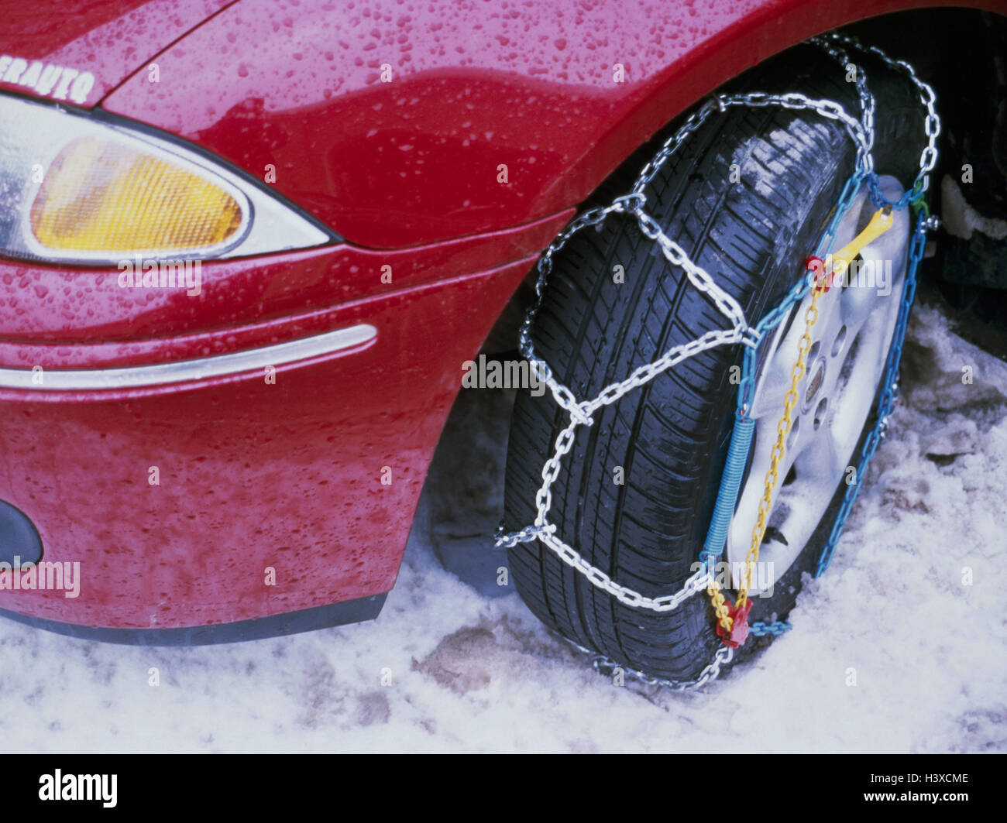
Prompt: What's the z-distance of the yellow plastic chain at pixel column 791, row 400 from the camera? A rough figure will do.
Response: It's 1.24 meters away.

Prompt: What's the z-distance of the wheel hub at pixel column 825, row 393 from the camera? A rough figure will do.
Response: It's 1.38 meters away.

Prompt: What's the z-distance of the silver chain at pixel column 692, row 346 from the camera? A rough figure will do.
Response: It's 1.11 meters away.

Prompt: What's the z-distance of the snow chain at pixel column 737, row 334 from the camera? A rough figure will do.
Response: It's 1.11 meters away.

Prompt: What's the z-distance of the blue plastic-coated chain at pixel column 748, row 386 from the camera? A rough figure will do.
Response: It's 1.16 meters away.

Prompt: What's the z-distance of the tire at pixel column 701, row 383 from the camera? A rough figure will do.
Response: It's 1.12 meters away.

